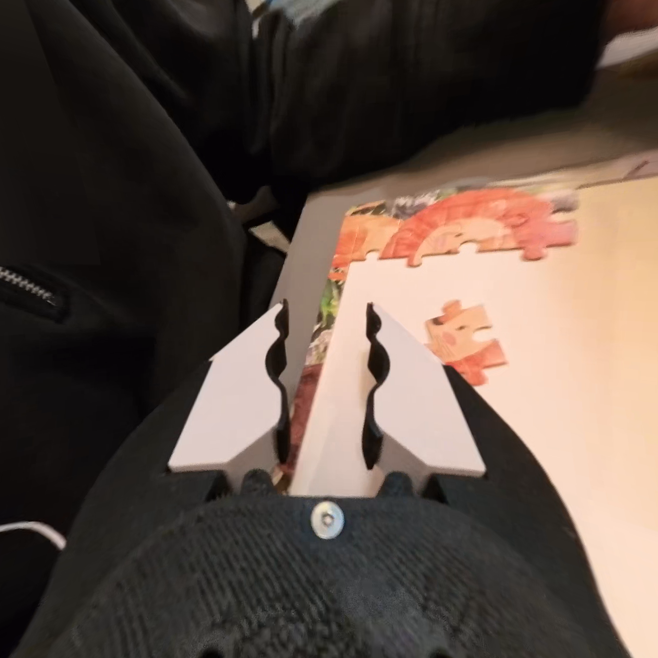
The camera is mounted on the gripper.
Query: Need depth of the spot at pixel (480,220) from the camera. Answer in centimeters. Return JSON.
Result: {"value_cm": 17}
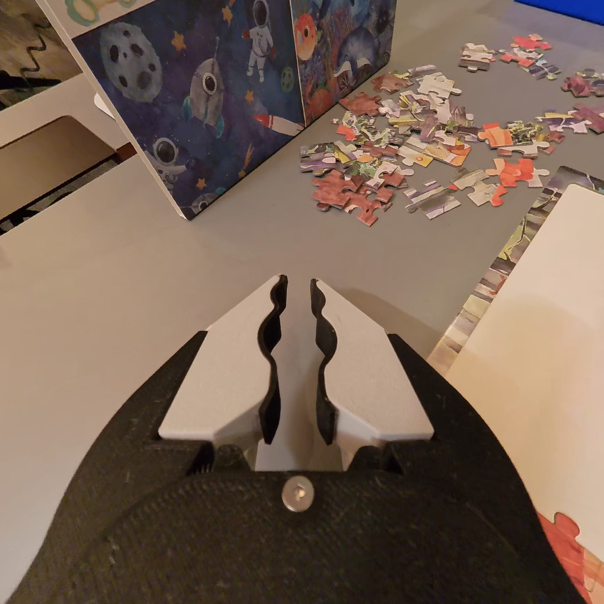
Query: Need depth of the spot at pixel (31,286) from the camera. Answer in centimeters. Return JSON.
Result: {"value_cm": 20}
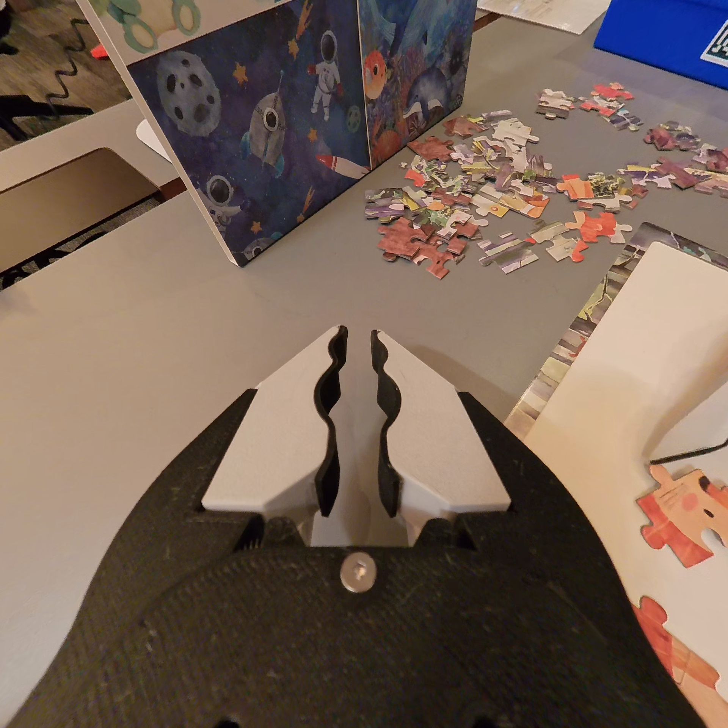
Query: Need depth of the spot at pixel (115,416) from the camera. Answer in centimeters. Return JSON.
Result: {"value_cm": 17}
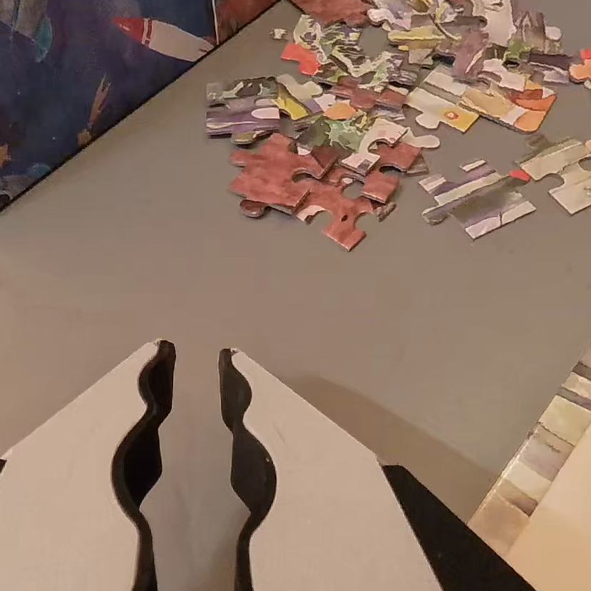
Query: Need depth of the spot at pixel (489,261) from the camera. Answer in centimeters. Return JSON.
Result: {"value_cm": 24}
